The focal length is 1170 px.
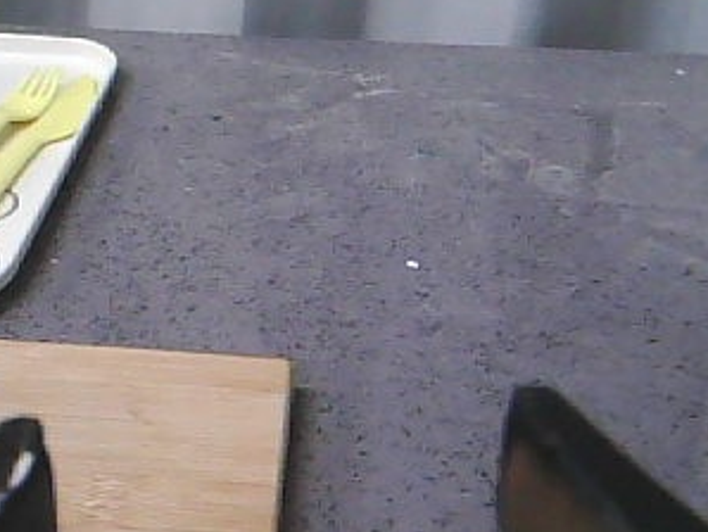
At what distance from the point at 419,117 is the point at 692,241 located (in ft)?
0.54

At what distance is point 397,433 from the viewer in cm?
41.7

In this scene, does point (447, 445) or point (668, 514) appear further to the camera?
point (447, 445)

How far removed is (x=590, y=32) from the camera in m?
0.74

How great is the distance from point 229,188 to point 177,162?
3.7 centimetres

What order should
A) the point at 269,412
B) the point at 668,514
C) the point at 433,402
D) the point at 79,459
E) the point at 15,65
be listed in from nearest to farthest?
the point at 668,514 → the point at 79,459 → the point at 269,412 → the point at 433,402 → the point at 15,65

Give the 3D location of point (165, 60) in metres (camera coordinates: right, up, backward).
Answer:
(-0.111, 0.121, -0.678)

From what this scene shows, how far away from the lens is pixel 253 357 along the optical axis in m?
0.42

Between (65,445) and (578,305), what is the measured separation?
22.1cm

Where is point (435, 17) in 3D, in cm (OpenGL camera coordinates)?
(5.2, 15.6, -73.3)

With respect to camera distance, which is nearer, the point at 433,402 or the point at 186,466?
the point at 186,466

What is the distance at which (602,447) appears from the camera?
0.339 feet

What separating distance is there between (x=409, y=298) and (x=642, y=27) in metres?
0.33

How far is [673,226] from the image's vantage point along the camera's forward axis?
1.802ft

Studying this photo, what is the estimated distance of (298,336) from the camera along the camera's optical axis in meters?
0.46

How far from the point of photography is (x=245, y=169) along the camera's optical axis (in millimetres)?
575

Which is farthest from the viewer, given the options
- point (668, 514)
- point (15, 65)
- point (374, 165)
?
point (15, 65)

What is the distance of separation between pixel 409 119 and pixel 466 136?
0.03 meters

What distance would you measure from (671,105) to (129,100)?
299 mm

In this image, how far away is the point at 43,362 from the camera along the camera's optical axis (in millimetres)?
411

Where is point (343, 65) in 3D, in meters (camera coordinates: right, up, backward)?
(-0.006, 0.119, -0.686)

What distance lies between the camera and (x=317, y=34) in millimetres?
742

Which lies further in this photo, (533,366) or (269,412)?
(533,366)
